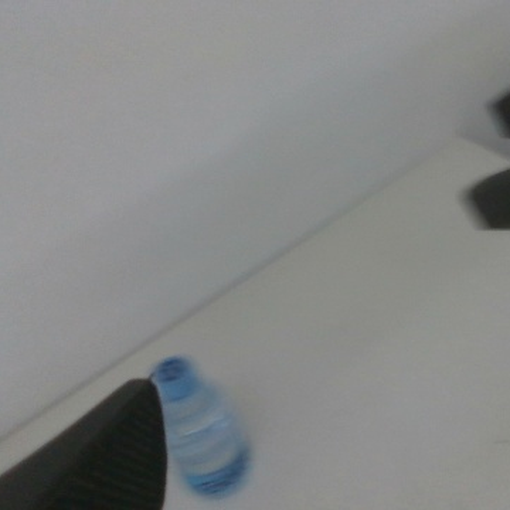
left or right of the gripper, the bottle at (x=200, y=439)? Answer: left
